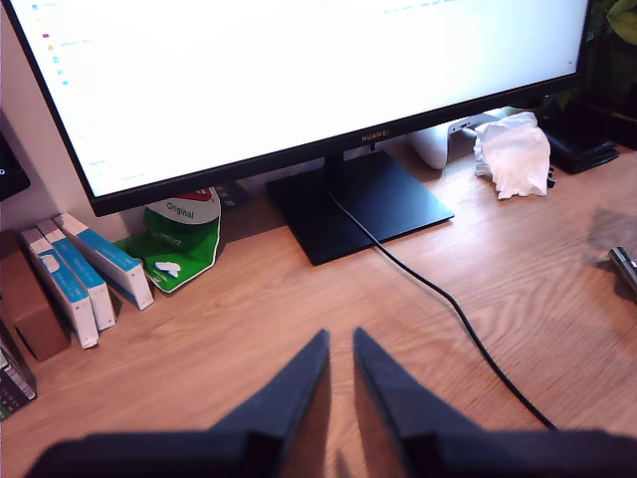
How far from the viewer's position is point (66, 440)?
355 mm

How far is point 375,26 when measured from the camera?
1.383 ft

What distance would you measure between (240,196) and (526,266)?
36.2cm

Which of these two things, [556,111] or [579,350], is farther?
[556,111]

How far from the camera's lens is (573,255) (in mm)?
481

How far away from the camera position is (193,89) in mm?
389

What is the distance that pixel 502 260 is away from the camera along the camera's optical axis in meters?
0.483

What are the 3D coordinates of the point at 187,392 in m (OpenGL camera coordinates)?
(-0.120, -0.122, -0.381)

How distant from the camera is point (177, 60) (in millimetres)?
373

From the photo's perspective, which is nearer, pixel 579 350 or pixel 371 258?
pixel 579 350

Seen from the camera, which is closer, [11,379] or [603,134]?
[11,379]

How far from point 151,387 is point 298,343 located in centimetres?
13.0

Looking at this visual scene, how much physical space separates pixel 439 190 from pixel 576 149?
0.192 metres

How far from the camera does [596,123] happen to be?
0.666m

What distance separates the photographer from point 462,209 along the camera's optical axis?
0.557 meters

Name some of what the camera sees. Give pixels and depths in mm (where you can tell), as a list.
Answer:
- crumpled white wrapper (515,154): 574 mm
- pointer (625,268)

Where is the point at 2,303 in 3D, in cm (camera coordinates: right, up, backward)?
(-30.2, -5.1, -41.6)

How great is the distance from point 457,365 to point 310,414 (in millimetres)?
319
